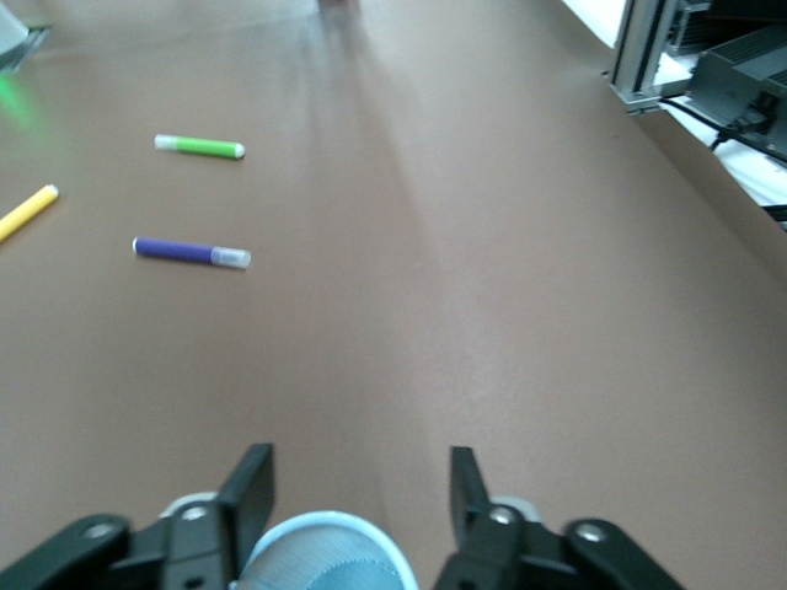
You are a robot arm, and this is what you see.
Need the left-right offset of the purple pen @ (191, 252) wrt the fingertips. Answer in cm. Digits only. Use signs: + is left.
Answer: +18.9
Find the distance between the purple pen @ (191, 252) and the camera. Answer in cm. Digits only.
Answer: 46.8
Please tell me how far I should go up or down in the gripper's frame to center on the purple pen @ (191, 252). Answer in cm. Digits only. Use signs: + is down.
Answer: -6.8
